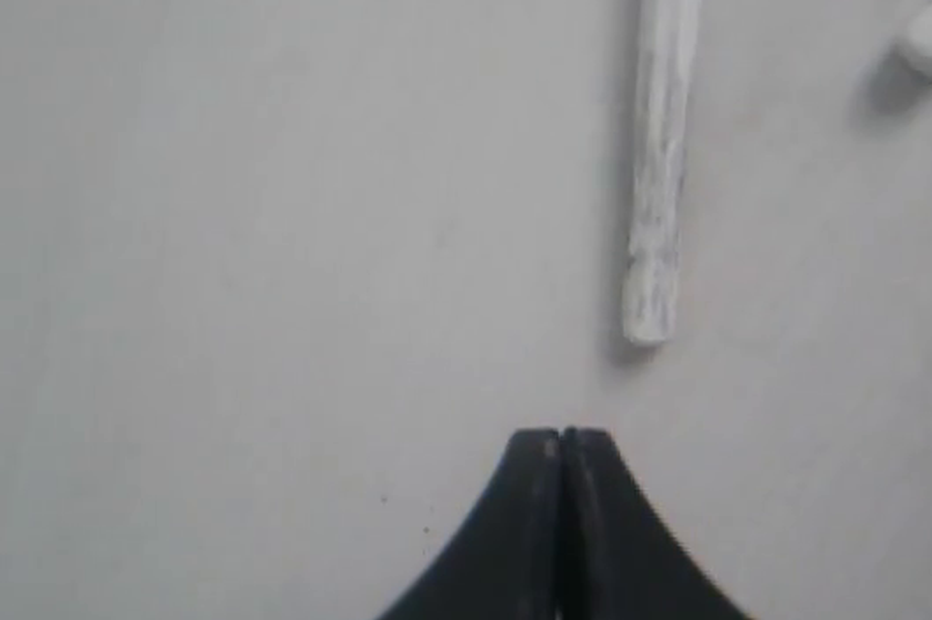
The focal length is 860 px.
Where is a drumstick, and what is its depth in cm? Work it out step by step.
Location: (652, 235)
Opposite edges: (636, 109), (686, 113)
Apparent size = sqrt((686 - 636)**2 + (113 - 109)**2) = 50 px
Real size ~ 1.3 cm
Depth = focal length * real size / apparent size = 860 * 1.3 / 50 = 22.4 cm
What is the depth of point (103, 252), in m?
0.279
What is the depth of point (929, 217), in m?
0.213
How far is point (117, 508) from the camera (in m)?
0.302
